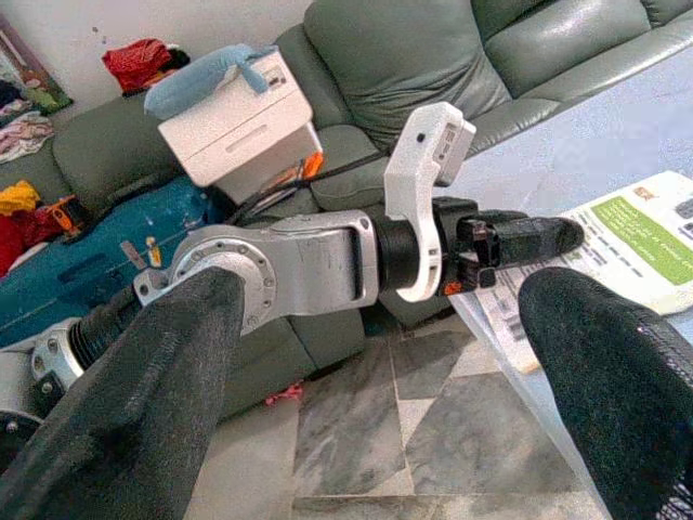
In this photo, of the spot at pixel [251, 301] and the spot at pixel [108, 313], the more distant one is the spot at pixel [108, 313].
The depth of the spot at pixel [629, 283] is 25.3cm.
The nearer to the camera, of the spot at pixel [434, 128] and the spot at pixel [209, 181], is the spot at pixel [434, 128].
